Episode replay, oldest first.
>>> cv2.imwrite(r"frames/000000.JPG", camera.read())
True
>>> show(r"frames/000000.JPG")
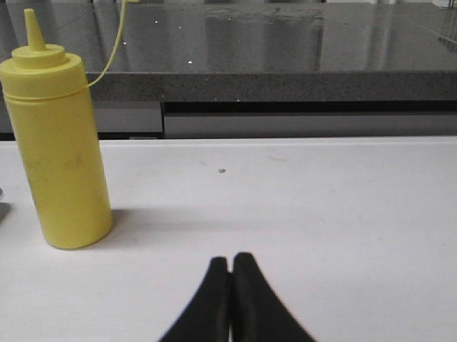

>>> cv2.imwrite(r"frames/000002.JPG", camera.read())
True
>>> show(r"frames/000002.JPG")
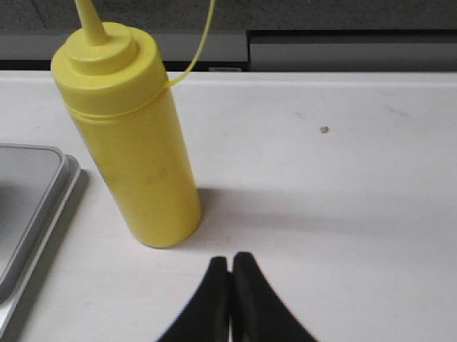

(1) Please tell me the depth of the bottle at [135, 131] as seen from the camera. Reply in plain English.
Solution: Somewhere near 9.6 inches.
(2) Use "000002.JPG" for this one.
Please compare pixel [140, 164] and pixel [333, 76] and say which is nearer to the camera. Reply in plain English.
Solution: The closer one is pixel [140, 164].
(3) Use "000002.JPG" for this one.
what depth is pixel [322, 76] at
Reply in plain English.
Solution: It's about 18.4 inches away.
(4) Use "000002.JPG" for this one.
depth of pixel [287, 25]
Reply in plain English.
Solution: It's about 16.9 inches away.
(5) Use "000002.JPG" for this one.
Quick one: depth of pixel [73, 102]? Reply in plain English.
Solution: It's 9.0 inches away.
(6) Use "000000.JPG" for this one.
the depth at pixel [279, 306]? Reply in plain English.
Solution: 3.4 inches or so.
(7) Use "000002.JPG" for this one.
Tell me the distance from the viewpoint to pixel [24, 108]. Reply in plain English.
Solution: I'd say 18.9 inches.
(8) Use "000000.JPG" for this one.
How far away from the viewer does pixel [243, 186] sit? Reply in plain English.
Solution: Maybe 19.0 inches.
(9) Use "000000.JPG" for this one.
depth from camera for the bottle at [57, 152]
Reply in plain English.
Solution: That's 13.1 inches.
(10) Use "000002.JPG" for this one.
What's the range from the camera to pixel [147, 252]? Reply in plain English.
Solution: 13.4 inches.
